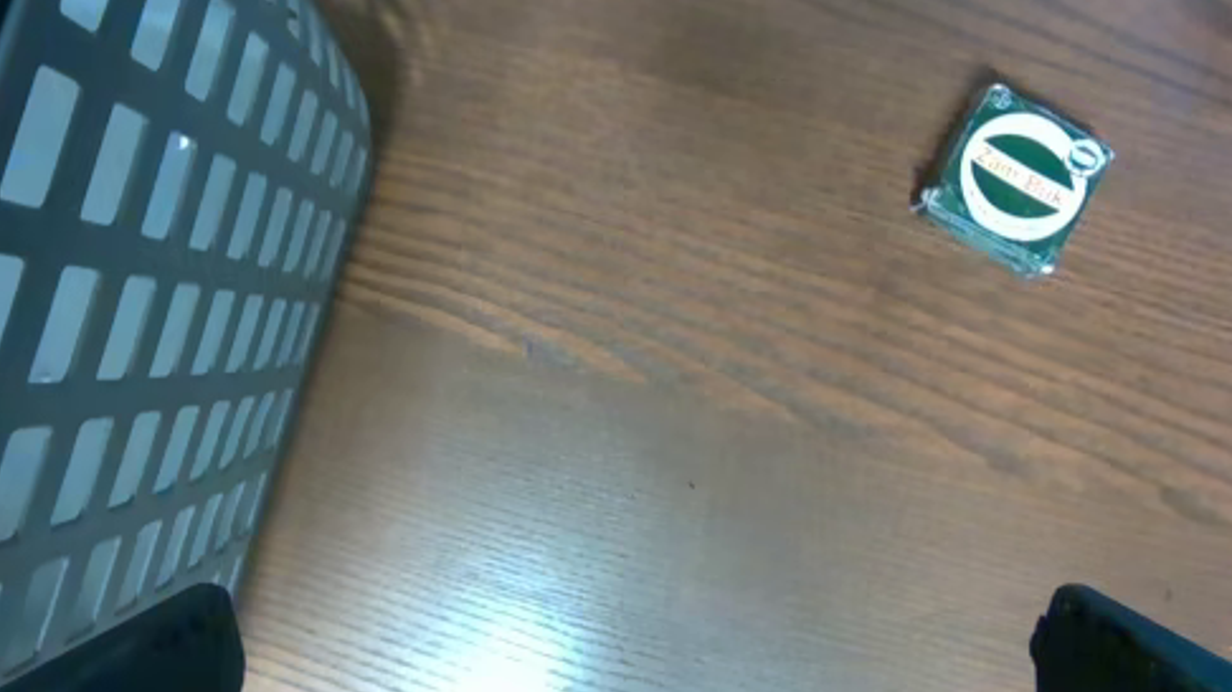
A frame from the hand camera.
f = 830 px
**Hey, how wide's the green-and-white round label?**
~0.056 meters.

